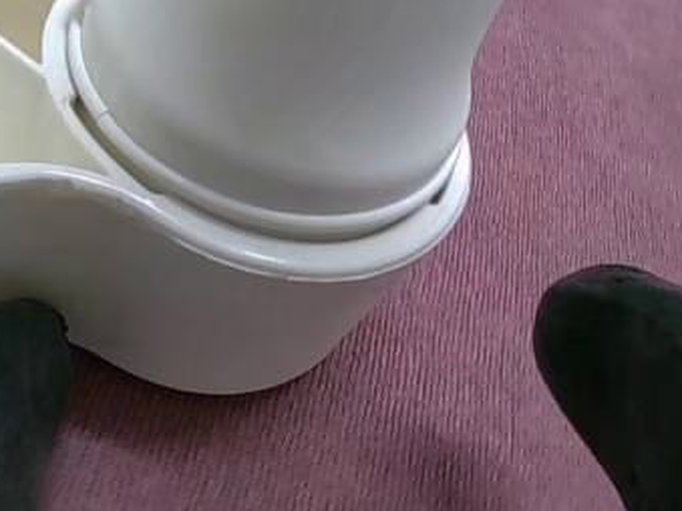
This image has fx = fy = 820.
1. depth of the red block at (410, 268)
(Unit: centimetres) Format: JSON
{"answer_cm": null}
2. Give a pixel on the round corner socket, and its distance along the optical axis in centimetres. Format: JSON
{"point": [266, 276], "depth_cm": 8}
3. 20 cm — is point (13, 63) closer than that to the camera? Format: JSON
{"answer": true}
